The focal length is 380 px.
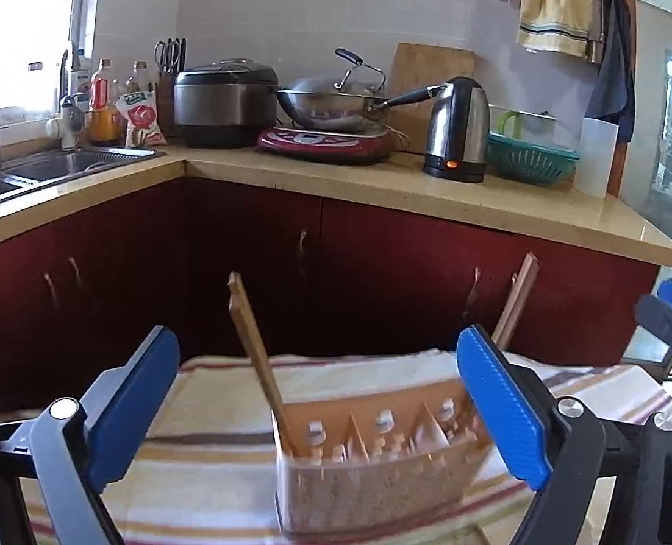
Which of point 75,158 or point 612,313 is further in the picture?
point 75,158

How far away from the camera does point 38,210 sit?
452 millimetres

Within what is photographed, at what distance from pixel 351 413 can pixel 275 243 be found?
57.3 centimetres

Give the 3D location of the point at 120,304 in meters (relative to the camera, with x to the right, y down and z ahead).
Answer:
(-0.449, 0.077, 0.695)

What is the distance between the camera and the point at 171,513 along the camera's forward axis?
10.82 inches

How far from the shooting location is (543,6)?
2.486ft

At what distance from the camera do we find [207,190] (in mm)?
809

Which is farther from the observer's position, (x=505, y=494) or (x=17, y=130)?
(x=17, y=130)

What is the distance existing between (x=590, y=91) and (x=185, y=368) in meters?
1.288

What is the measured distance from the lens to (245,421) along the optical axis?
41.6 centimetres

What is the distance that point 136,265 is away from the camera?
2.370ft

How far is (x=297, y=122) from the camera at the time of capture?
2.913 ft

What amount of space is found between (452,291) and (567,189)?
1.680 ft

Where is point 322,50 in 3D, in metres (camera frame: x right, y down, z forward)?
(-0.041, -0.754, 1.118)

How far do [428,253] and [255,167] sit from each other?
15.63 inches

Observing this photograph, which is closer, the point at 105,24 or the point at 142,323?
the point at 142,323

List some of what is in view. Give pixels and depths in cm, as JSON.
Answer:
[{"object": "utensil caddy", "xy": [380, 471], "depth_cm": 22.4}, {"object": "striped cloth", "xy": [208, 507], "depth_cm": 29.0}]

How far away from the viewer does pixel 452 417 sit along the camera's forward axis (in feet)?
1.012
